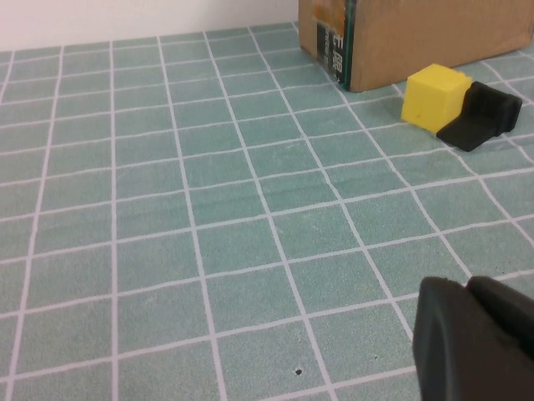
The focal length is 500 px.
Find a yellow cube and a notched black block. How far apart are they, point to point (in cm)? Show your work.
Yellow cube: at (436, 89), depth ~ 38.2 cm
Notched black block: at (490, 110), depth ~ 38.2 cm
Offset across the image ~ 4.3 cm
Depth offset = 38.2 - 38.2 = 0.0 cm
Total distance = sqrt(offset across the image**2 + depth offset**2) = sqrt(4.3**2 + 0.0**2) = 4.3 cm
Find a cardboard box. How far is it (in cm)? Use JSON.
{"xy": [390, 39], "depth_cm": 43.5}
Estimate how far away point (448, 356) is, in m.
0.071
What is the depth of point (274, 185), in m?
0.359
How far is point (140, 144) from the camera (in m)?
0.413
